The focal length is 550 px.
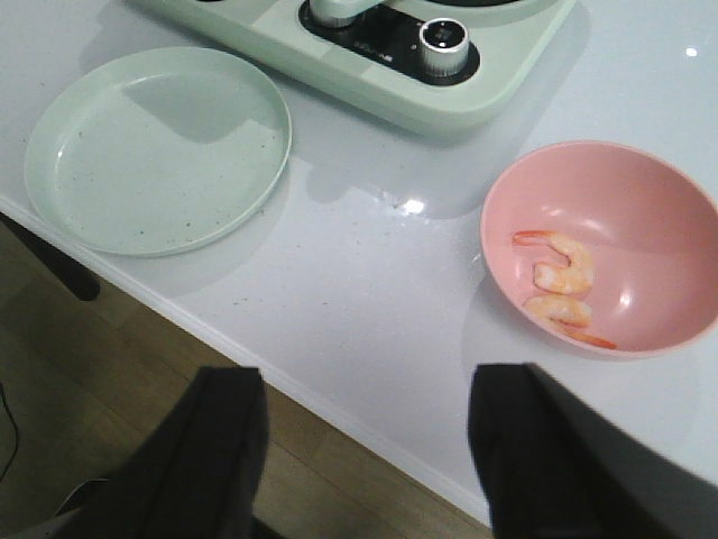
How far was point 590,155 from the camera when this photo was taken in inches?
13.18

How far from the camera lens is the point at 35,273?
1258 millimetres

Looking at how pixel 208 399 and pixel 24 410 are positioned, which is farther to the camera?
pixel 24 410

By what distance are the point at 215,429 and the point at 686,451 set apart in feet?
1.005

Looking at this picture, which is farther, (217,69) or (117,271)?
(217,69)

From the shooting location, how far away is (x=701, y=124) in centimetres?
41.5

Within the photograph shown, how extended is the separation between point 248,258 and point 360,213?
83 millimetres

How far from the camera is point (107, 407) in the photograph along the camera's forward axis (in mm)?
1111

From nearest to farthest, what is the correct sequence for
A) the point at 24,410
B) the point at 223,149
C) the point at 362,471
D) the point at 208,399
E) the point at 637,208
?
1. the point at 208,399
2. the point at 637,208
3. the point at 223,149
4. the point at 362,471
5. the point at 24,410

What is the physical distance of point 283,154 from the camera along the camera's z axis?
39.5 cm

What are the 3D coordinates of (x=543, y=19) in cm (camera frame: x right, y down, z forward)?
(13.0, -16.4, 38.6)

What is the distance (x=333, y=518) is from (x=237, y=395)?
3.308ft

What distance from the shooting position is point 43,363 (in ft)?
3.803

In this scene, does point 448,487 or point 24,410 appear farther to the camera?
point 24,410

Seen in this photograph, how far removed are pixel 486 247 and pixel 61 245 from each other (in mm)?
277

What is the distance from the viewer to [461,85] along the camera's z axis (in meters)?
0.357

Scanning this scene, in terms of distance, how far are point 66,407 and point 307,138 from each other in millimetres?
967

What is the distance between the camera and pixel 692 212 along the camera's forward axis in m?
0.321

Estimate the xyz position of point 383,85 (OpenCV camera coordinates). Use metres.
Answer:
(0.018, -0.111, 0.361)

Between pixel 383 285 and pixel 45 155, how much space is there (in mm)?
260

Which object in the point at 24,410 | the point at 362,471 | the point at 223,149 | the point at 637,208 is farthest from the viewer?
the point at 24,410

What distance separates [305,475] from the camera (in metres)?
1.040

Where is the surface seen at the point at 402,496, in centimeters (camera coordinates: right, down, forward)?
(8.5, 43.9, 101.6)
